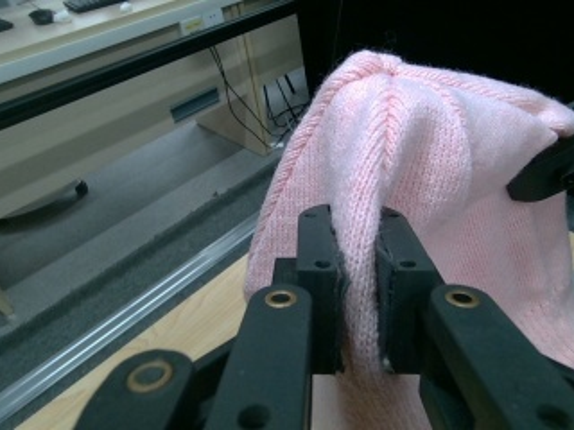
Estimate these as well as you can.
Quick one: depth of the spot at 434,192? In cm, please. 11.9 cm
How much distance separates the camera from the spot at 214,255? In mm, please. 1408 mm
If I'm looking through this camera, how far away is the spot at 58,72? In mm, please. 1135 mm
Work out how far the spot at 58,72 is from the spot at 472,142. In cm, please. 128.7 cm
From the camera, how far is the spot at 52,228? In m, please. 1.642 m
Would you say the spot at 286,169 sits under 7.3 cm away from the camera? no
